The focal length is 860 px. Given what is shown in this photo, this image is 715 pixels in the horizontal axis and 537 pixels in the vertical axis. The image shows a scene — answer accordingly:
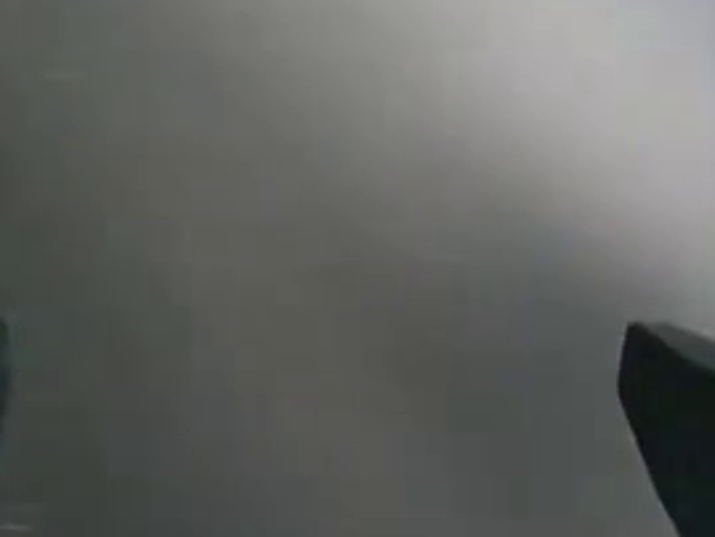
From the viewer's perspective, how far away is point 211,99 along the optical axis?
0.832 feet

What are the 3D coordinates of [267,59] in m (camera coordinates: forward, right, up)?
(0.250, -0.027, 0.062)

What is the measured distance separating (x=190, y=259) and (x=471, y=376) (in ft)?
0.289

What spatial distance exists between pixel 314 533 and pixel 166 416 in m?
0.055

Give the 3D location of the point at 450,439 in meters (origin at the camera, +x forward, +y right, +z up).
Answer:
(0.245, 0.024, -0.046)

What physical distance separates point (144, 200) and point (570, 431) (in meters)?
0.137

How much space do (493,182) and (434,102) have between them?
0.027 m

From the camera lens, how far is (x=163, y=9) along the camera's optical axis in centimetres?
25.5

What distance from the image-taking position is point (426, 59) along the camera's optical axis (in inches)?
9.49

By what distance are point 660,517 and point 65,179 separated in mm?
194

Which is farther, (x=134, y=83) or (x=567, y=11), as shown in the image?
(x=134, y=83)

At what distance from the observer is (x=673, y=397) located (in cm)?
10.2

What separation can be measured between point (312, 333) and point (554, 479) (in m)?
0.075

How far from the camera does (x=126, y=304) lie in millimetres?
262

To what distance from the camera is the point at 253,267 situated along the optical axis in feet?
0.832

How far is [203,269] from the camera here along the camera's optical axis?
0.842 feet

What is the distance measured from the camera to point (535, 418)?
24.0 centimetres

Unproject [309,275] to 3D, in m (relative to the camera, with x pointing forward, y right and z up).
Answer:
(0.250, -0.015, -0.002)

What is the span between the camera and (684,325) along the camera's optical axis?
23.2cm

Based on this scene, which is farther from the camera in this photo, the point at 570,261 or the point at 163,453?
the point at 163,453

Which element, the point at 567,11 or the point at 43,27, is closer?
the point at 567,11
